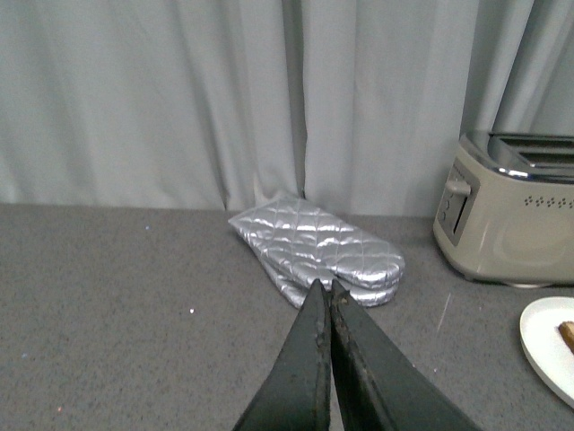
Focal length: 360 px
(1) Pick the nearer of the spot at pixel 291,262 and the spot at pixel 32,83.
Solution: Pretty sure it's the spot at pixel 291,262.
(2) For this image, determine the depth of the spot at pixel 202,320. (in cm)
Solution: 46.6 cm or so.
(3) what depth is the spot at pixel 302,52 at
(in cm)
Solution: Somewhere near 56.7 cm.
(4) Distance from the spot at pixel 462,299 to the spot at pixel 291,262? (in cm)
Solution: approx 25.3 cm
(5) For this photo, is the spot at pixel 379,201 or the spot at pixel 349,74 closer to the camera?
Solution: Should be the spot at pixel 349,74.
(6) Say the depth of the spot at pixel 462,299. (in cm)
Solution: Around 51.2 cm.
